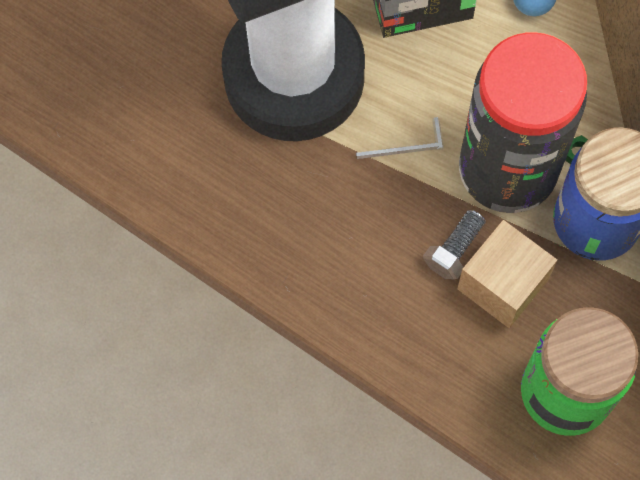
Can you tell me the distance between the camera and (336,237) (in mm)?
1044

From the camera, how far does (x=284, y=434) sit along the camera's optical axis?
167.1 centimetres

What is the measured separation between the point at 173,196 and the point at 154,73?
0.098 meters

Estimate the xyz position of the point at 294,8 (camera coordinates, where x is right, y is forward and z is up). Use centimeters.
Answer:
(-1.6, 91.9, 14.4)

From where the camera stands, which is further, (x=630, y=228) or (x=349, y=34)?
(x=349, y=34)

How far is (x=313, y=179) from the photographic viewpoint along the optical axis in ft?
3.473

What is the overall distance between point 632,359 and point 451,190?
20.9cm

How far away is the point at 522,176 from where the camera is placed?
38.38 inches

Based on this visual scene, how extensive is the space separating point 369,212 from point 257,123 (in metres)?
0.101

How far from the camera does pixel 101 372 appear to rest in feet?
5.567

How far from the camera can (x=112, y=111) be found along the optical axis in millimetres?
1078

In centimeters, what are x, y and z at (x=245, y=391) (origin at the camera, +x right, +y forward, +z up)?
(-8.5, 168.7, -17.2)

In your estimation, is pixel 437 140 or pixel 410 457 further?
pixel 410 457

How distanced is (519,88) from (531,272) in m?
0.137

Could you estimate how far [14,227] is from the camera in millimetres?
1756

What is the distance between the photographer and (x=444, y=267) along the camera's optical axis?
1011mm

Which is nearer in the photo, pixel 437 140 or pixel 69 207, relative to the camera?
pixel 437 140

